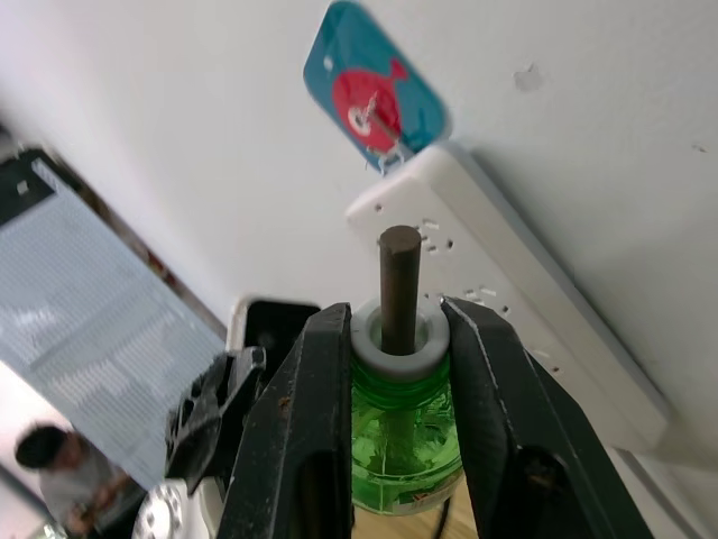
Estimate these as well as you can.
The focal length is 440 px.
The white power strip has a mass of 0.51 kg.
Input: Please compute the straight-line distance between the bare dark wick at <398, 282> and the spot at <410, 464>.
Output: About 4.6 cm
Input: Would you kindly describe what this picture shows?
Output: Black gripper jaws hold a small green bottle with a dark rod sticking out of its top, in front of a white wall with a white power strip and a teal tag bearing a red fish, while a person is blurred in the background.
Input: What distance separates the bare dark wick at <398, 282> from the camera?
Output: About 8.0 cm
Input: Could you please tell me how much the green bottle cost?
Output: I'm afraid the price of the green bottle can't be determined from the photo.
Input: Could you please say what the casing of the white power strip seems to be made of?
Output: It seems to be made of plastic.
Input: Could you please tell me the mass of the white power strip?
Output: The white power strip has a mass of 0.51 kg.
